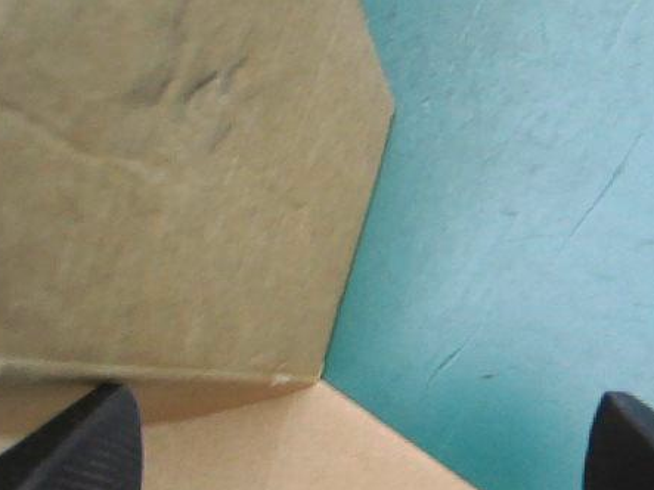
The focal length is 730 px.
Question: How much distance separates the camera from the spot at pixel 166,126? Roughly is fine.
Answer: Approx. 5 inches.

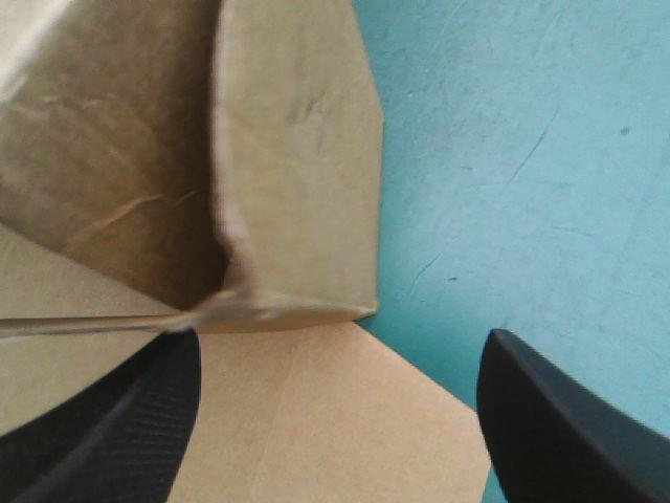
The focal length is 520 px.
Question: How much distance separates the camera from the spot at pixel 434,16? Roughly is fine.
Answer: Approx. 11 inches.

